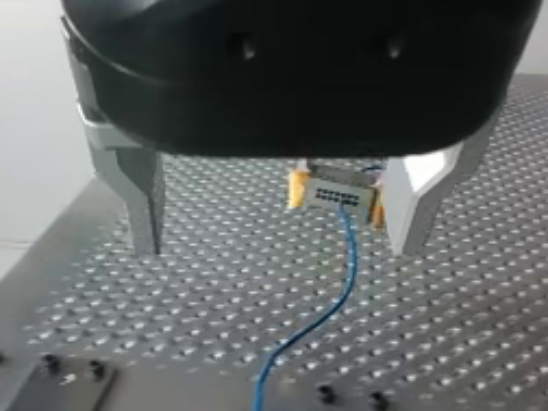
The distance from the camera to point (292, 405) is 38.5 centimetres.
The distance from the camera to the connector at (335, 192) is 43.1 centimetres.
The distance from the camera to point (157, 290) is 48.6 centimetres.
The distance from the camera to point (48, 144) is 163.5 centimetres.
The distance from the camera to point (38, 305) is 46.6 centimetres.
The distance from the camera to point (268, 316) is 45.9 centimetres.
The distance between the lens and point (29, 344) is 42.9 centimetres.
